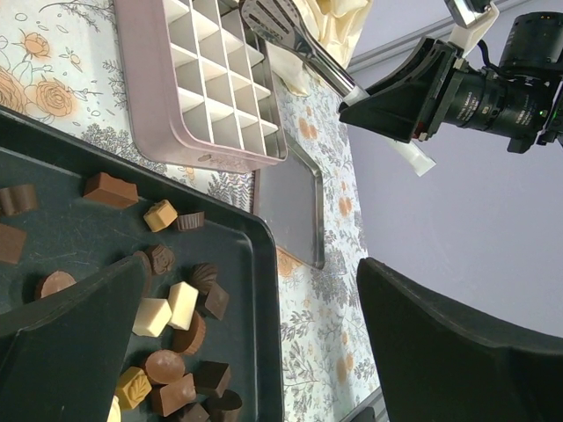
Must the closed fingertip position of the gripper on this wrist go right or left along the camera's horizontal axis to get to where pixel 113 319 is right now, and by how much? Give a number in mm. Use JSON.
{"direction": "left", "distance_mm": 40}

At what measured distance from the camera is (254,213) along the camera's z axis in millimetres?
463

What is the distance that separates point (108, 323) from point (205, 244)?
26.8cm

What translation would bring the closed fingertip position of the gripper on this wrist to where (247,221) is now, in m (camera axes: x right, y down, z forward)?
(-0.026, -0.009, 0.271)

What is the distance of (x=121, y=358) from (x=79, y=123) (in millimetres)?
220

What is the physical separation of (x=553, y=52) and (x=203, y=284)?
40.8 cm

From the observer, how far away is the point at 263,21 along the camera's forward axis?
15.43 inches

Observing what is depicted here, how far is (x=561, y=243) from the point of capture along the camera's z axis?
2.401 ft

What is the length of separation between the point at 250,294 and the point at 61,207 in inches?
9.11

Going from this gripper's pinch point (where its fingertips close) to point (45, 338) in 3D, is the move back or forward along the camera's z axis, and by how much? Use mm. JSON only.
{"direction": "back", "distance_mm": 73}

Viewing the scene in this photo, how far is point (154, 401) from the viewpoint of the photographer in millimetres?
273

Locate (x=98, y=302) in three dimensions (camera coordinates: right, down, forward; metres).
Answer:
(-0.051, 0.026, 0.102)

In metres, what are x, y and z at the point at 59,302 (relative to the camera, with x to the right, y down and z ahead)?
(-0.055, 0.023, 0.089)

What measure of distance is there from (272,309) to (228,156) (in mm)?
179

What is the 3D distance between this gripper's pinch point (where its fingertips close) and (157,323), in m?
0.161

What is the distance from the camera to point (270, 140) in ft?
1.481

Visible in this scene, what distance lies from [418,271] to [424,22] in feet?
1.833

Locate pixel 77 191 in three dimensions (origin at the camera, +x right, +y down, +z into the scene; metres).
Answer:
(-0.148, -0.014, 0.265)

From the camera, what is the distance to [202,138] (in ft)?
1.107

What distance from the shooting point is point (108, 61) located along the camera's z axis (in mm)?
315

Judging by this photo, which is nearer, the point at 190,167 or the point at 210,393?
the point at 210,393

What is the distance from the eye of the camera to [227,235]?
16.16 inches

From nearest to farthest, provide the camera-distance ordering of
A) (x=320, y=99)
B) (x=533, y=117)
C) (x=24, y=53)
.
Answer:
(x=24, y=53) → (x=533, y=117) → (x=320, y=99)

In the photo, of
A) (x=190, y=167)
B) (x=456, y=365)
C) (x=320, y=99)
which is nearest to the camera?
(x=456, y=365)

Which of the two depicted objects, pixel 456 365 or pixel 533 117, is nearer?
pixel 456 365

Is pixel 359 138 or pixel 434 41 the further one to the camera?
pixel 359 138

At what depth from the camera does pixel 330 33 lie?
71.2 centimetres
